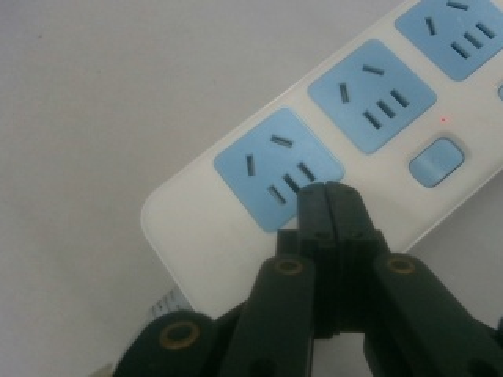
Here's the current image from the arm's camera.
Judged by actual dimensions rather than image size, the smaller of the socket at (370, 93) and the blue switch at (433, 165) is the blue switch.
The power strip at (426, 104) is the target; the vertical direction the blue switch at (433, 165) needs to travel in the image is up.
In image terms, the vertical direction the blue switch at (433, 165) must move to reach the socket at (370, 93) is up.
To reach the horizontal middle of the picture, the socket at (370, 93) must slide left.
